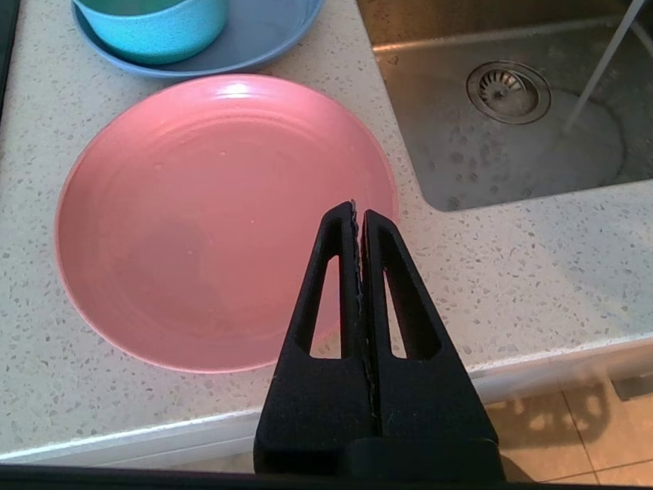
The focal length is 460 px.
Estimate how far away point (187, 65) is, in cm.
35.4
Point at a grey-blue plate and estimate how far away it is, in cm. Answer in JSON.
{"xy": [274, 6], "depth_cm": 39.3}
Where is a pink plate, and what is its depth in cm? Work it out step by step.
Position in the image: (209, 179)
Edge pixels: (108, 340), (315, 91)
Size in the image = √((315 - 108)² + (340 - 91)²) = 324 px
Physical size ≈ 20.4 cm
Depth = focal length × physical size / size in the image = 460 × 20.4 / 324 = 29.0 cm
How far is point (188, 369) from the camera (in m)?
0.236
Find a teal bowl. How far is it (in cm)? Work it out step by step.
Position in the image: (155, 18)
Edge pixels: (88, 22), (226, 22)
Size in the image = 226 - 88 = 138 px
Physical size ≈ 9.8 cm
Depth = focal length × physical size / size in the image = 460 × 9.8 / 138 = 32.7 cm
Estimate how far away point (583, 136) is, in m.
0.622
